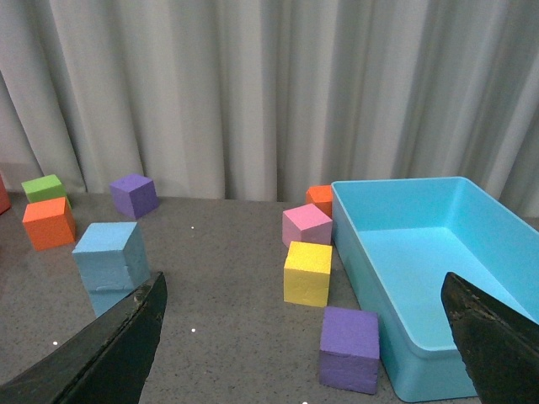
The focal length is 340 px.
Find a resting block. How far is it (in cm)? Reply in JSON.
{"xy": [136, 199], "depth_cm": 62.9}
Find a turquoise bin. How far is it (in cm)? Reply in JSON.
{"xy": [405, 231], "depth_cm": 59.7}
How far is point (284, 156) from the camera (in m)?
0.70
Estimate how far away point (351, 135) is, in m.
0.69
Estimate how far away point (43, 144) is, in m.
0.66
